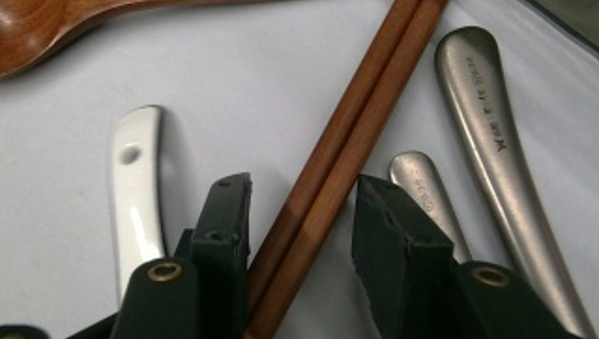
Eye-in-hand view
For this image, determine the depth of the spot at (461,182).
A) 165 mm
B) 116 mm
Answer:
B
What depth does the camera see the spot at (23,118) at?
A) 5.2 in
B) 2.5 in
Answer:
A
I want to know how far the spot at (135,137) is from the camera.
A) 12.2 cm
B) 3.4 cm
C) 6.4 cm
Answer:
A
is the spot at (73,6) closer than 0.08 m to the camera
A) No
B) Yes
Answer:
A
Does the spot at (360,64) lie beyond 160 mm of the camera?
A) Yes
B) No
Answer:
B
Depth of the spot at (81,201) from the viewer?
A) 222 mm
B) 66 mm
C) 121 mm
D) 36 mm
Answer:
C
